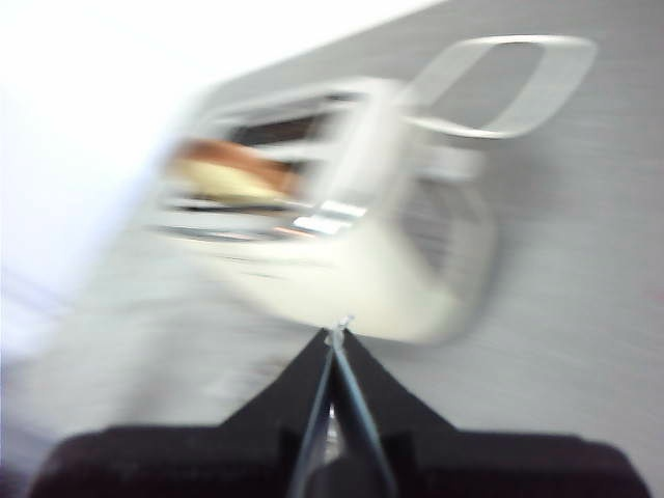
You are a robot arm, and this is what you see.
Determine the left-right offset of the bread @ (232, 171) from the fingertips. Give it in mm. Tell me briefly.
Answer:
78 mm left.
